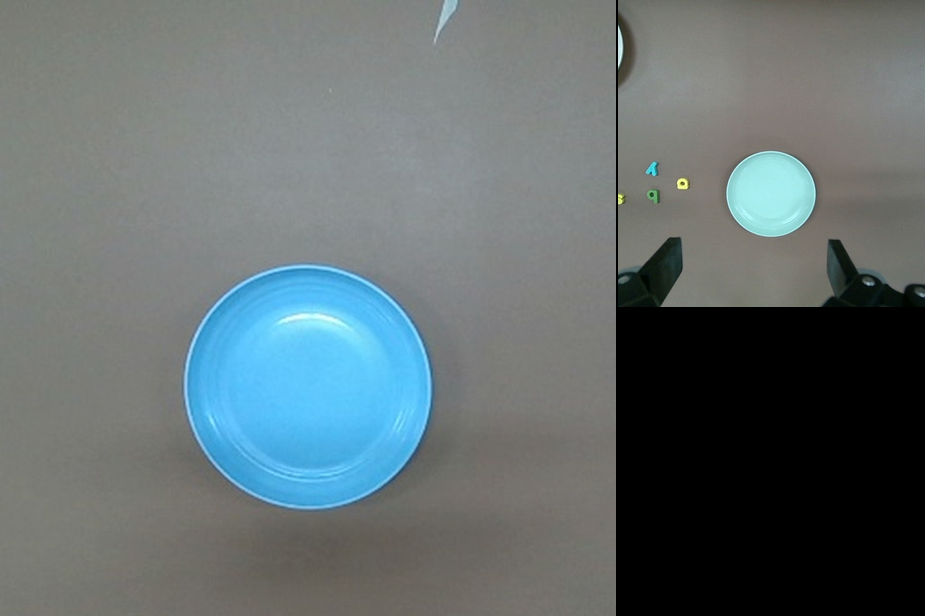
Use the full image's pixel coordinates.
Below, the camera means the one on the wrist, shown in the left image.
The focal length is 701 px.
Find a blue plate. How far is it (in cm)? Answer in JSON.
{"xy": [307, 386], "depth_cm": 57.5}
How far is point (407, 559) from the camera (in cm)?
60.7
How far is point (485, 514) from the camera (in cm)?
59.9
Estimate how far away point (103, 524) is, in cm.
60.4
